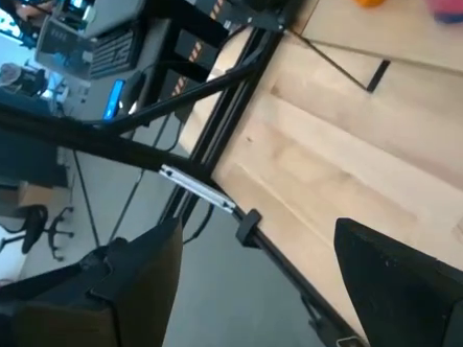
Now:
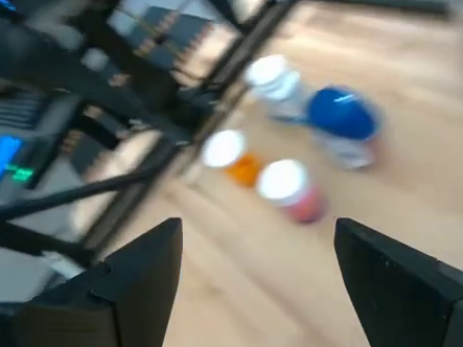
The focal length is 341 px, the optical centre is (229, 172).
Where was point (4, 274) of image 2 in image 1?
[146, 223]
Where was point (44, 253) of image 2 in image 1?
[163, 167]
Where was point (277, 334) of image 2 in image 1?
[442, 208]
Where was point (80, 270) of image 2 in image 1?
[199, 181]
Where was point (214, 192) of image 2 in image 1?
[330, 67]
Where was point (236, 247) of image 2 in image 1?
[368, 119]
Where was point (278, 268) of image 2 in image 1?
[431, 129]
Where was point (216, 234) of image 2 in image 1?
[340, 112]
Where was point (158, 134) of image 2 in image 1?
[253, 28]
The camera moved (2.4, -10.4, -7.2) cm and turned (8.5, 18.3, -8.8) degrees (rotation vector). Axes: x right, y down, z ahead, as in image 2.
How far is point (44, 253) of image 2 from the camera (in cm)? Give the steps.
Same point in image 1: (163, 167)
Lens distortion: small
Corrected for the turn = (163, 167) rotated by (-8.5, -18.3, 8.8) degrees = (35, 200)
Shift in y = 200 − 253 = -53 px
Pixels from centre = 200 − 172 = 28 px
Depth = (focal length × move down − pixels from centre × move ahead) / shift = (341 × (-10.4) − 28 × (-7.2)) / (-53) = (-3546.4 − (-201.6)) / (-53) = -3344.8 / (-53) = 63.1 cm
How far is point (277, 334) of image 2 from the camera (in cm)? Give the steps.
Same point in image 1: (442, 208)
Lens distortion: small
Corrected for the turn = (442, 208) rotated by (-8.5, -18.3, 8.8) degrees = (306, 274)
Shift in y = 274 − 334 = -60 px
Pixels from centre = 274 − 172 = 102 px
Depth = (focal length × move down − pixels from centre × move ahead) / shift = (341 × (-10.4) − 102 × (-7.2)) / (-60) = (-3546.4 − (-734.4)) / (-60) = -2812 / (-60) = 46.9 cm
